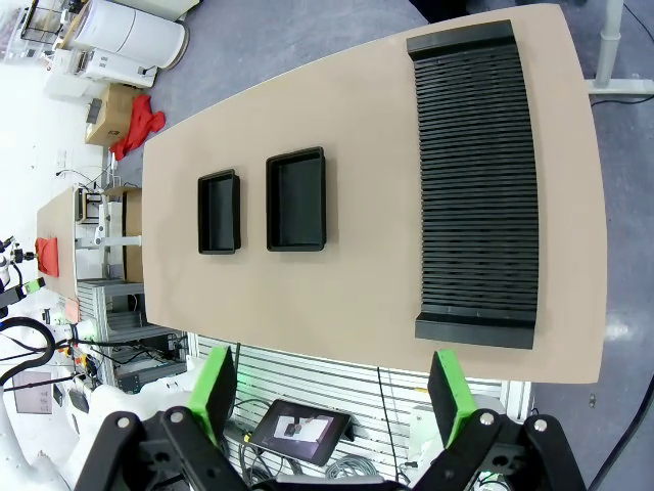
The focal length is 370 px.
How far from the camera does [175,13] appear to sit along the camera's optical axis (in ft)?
7.571

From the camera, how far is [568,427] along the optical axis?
1.136 metres

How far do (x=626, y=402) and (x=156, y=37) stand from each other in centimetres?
350.1

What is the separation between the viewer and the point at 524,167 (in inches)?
17.93

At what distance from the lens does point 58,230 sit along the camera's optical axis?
174.1 centimetres

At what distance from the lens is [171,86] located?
8.236 feet

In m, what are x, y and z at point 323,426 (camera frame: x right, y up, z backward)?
(-0.008, -0.410, -0.807)

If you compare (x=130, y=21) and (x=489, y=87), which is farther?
(x=130, y=21)

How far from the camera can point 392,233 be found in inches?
23.75

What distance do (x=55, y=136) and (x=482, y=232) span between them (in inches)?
146.83

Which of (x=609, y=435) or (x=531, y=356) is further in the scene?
(x=609, y=435)

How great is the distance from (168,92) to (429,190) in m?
2.726

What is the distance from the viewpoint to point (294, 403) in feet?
2.981

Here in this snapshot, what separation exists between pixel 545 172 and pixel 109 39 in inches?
108.01

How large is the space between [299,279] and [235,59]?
76.76 inches

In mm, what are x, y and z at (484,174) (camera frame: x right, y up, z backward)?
(230, 116, -489)

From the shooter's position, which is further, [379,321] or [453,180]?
[379,321]

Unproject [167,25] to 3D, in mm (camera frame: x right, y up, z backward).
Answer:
(-1227, 1757, -2227)

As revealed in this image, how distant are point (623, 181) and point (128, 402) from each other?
1770 mm

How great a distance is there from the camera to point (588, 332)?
42.2 centimetres

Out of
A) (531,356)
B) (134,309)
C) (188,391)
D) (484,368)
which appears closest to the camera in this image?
(531,356)

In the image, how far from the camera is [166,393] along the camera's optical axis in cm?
93.9

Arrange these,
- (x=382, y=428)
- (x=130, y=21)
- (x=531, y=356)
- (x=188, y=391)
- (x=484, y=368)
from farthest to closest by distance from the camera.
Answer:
(x=130, y=21) > (x=188, y=391) > (x=382, y=428) > (x=484, y=368) > (x=531, y=356)
